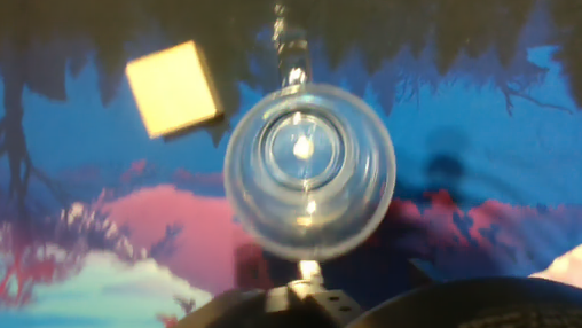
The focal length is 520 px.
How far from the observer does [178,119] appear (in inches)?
13.91

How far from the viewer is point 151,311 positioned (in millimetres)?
416

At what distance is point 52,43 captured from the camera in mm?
391

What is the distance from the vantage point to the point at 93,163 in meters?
0.402

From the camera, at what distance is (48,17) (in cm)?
38.9

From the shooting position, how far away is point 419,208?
411 millimetres

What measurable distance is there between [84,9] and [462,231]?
0.339 meters

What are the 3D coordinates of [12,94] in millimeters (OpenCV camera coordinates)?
(-216, -54, 395)

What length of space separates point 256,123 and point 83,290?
232 millimetres

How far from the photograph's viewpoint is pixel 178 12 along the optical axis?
1.281ft

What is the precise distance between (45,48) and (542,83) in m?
0.381

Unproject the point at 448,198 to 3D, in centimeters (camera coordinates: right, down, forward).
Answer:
(12.3, 2.7, 41.1)

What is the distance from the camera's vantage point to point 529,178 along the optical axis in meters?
0.410

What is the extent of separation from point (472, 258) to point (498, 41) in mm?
169

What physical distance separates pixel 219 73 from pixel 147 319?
0.204 m

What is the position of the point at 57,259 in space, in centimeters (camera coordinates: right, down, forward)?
(-18.5, 7.6, 41.0)

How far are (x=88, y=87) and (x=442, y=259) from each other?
1.010ft

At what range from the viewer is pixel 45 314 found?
0.415 m
